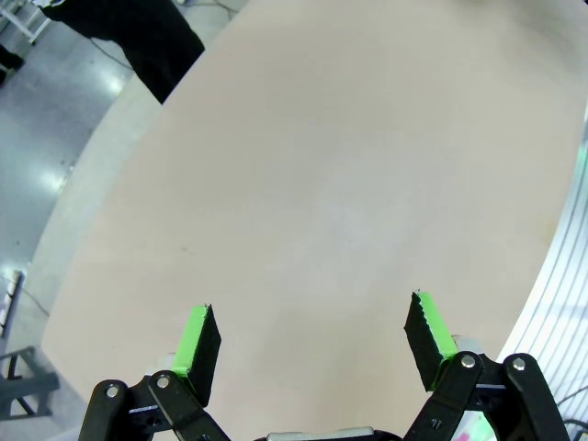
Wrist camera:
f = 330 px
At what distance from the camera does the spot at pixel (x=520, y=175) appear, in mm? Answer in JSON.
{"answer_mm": 386}
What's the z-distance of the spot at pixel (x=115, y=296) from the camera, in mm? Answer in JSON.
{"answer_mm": 442}
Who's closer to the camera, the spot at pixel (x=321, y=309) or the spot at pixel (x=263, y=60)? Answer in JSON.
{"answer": "spot at pixel (x=321, y=309)"}
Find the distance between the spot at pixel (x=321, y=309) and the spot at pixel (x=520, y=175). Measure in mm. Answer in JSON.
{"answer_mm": 331}
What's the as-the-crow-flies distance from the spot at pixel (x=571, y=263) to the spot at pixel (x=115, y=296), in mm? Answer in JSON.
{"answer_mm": 761}
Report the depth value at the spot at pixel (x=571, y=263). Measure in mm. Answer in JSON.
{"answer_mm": 443}
